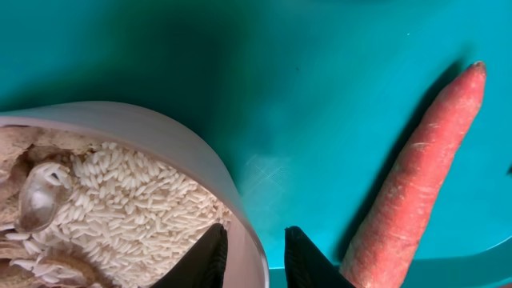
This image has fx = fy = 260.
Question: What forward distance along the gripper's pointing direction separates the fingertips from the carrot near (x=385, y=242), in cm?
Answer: 1.7

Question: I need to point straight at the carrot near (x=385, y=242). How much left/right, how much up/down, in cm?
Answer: right 6.1, down 2.2

